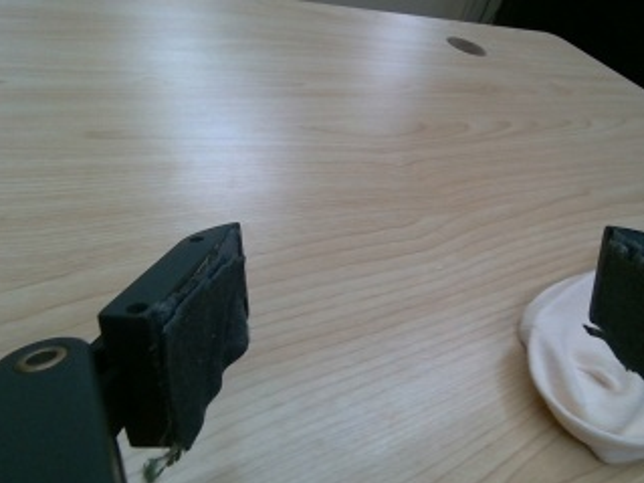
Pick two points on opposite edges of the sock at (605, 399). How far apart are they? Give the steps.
True span ≈ 7.9 cm
Edges: (543, 292), (640, 458)
Apparent span = sqrt((640 - 543)^2 + (458 - 292)^2) = 192 px
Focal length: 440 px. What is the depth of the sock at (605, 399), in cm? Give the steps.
Depth = focal length * true span / apparent span = 440 * 7.9 / 192 = 18.1 cm
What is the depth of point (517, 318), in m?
0.209
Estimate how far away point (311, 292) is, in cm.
18.7
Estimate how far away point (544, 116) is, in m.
0.411
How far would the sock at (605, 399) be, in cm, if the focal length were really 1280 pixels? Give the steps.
Depth = focal length * true span / apparent span = 1280 * 7.9 / 192 = 52.7 cm
